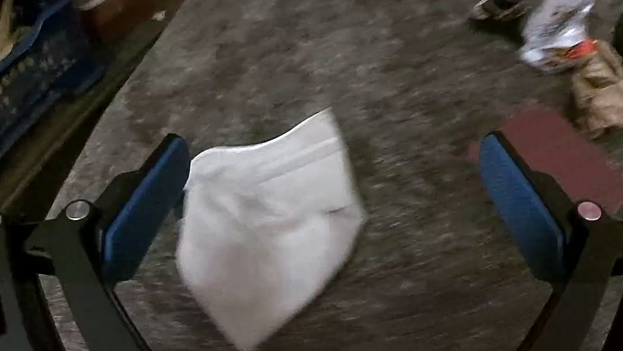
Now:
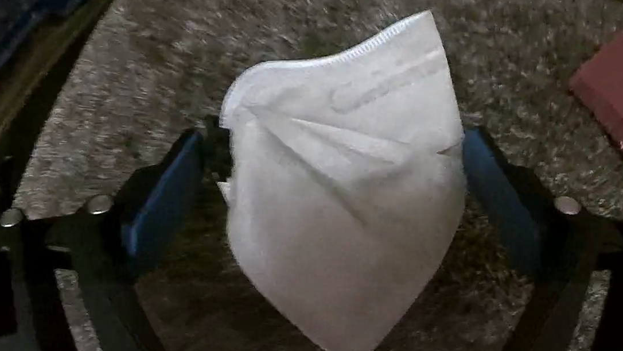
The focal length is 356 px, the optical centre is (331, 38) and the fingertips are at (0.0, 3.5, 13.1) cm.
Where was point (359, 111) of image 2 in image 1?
[272, 182]
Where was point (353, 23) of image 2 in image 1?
[290, 117]
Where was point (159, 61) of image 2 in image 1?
[149, 143]
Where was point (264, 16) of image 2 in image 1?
[225, 111]
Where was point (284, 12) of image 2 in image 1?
[241, 107]
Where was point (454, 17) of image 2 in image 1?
[372, 108]
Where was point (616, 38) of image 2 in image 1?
[523, 114]
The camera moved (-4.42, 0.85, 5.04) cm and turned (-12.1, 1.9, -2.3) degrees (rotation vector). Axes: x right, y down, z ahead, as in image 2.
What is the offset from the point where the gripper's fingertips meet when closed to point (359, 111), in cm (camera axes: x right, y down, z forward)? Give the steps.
In image 1: (272, 182)
Lens distortion: small
Without the rotation = (272, 182) rotated by (12.1, -1.9, 2.3) degrees = (260, 98)
Shift in x = 260 - 359 = -99 px
Pixels from centre = 260 - 331 = -71 px
Depth = (focal length * move right - pixels from centre * move ahead) / shift = (356 * (-4.42) - (-71) * 5.04) / (-99) = (-1573.52 - (-357.84)) / (-99) = -1215.68 / (-99) = 12.3 cm
Right of the camera = (x - centre x) * depth / focal length = (359 - 331) * 12.3 / 356 = 1.0 cm
Down from the camera = (y - centre y) * depth / focal length = (111 - 38) * 12.3 / 356 = 2.5 cm
Offset = (right, down, depth) - fingertips = (1.0, 2.5, 12.3) - (0.0, 3.5, 13.1) = (1.0, -1.0, -0.8) cm
Between the fingers? maybe
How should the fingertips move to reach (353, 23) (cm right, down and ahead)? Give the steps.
In image 1: (290, 117)
Lens distortion: small
Without the rotation = (290, 117) rotated by (12.1, -1.9, 2.3) degrees = (277, 39)
Shift in x = 277 - 353 = -76 px
Pixels from centre = 277 - 331 = -54 px
Depth = (focal length * move right - pixels from centre * move ahead) / shift = (356 * (-4.42) - (-54) * 5.04) / (-76) = (-1573.52 - (-272.16)) / (-76) = -1301.36 / (-76) = 17.1 cm
Right of the camera = (x - centre x) * depth / focal length = (353 - 331) * 17.1 / 356 = 1.1 cm
Down from the camera = (y - centre y) * depth / focal length = (23 - 38) * 17.1 / 356 = -0.7 cm
Offset = (right, down, depth) - fingertips = (1.1, -0.7, 17.1) - (0.0, 3.5, 13.1) = (1.1, -4.2, 4.0) cm
Between the fingers? no
